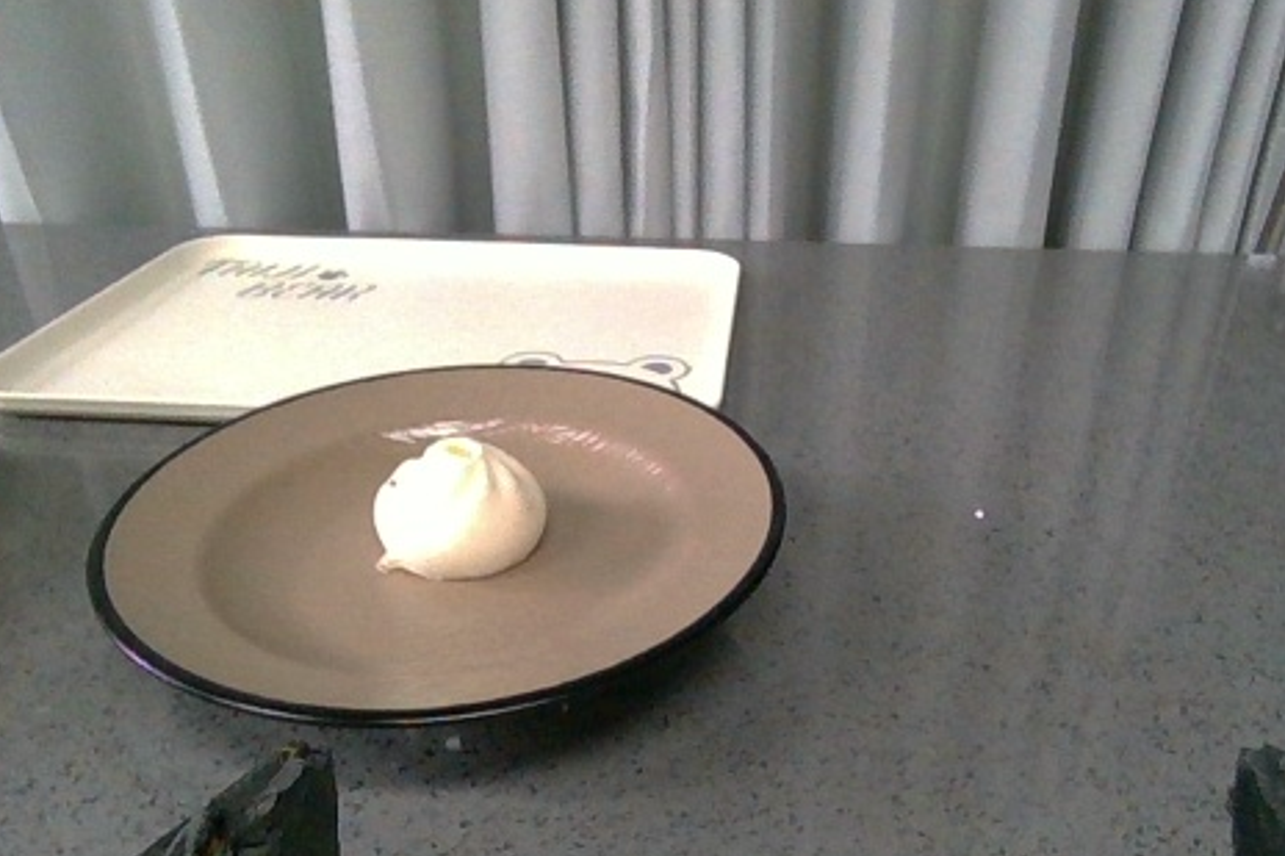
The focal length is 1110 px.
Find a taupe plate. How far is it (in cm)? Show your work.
Location: (236, 583)
Opposite edges: (89, 575), (781, 515)
Span in the image = sqrt((781 - 89)^2 + (575 - 515)^2) = 695 px
Real span: about 21.5 cm
Distance = focal length * real span / span in the image = 1110 * 21.5 / 695 = 34.3 cm
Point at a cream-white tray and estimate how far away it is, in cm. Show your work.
Location: (231, 322)
Opposite edges: (42, 328), (729, 328)
Span in the image = 729 - 42 = 687 px
Real span: about 38.3 cm
Distance = focal length * real span / span in the image = 1110 * 38.3 / 687 = 61.9 cm
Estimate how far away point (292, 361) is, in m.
0.603
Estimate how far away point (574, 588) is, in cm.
37.4
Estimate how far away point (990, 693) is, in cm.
36.0
